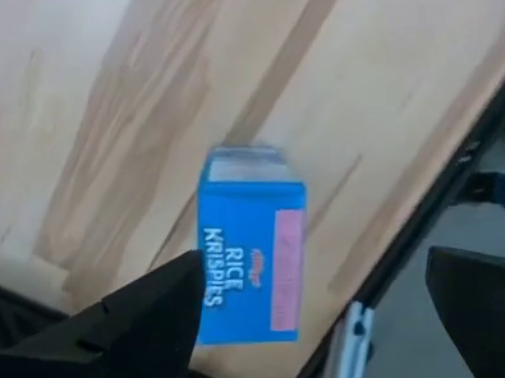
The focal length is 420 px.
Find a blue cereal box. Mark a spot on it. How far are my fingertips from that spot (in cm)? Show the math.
Where the fingertips would meet: at (316, 269), depth: about 11.0 cm
Blue cereal box: at (252, 188), depth: about 15.6 cm
Ahead = object depth - fingertip depth = 15.6 - 11.0 = 4.6 cm
Right of the fingertips: about -2.0 cm
Down from the fingertips: about -2.2 cm
Straight-line distance = sqrt(ahead^2 + right^2 + down^2) = sqrt(4.6^2 + (-2.0)^2 + (-2.2)^2) = 5.5 cm
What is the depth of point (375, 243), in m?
0.311
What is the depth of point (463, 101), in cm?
28.7
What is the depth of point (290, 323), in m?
0.172
